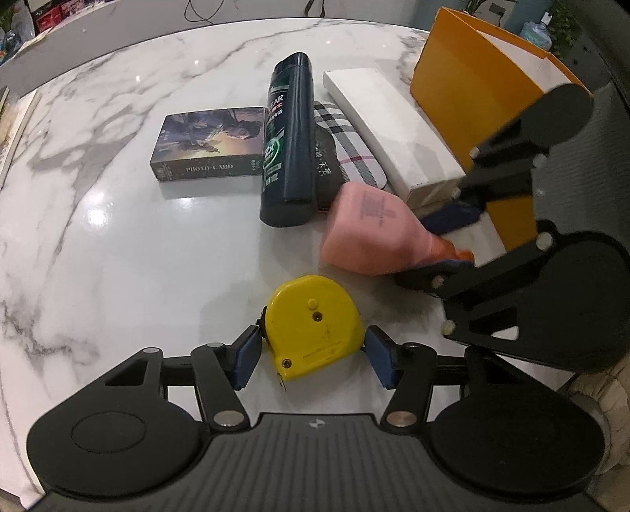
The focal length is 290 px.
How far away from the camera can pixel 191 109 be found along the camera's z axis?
0.231 metres

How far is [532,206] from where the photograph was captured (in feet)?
0.560

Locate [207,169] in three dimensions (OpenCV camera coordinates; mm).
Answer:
(-77, -66, 191)

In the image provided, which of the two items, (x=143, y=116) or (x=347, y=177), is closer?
(x=347, y=177)

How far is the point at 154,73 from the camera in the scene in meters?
0.256

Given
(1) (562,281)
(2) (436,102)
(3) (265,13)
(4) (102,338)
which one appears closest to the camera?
(1) (562,281)

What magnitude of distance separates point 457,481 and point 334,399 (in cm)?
12.1

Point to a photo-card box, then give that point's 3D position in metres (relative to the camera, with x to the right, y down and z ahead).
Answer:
(208, 143), at (-0.076, -0.084, 0.186)

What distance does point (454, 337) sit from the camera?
110mm

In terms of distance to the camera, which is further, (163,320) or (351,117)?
(351,117)

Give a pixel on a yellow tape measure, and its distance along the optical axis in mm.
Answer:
(312, 324), 141 mm

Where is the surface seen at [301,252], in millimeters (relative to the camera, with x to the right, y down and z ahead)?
(-9, -6, 185)

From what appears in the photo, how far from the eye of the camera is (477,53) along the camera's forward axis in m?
0.167

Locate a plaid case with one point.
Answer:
[350, 145]

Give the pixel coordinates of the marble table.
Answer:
(117, 236)

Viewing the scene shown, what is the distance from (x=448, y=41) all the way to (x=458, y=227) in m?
0.185

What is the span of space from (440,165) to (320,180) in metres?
0.090

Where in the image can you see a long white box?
(393, 130)

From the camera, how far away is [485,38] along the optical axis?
0.498 feet

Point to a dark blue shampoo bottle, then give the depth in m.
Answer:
[289, 142], 0.158 m

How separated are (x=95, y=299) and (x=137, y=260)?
0.042m

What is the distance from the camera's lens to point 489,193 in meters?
0.134

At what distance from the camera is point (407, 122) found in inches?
8.25
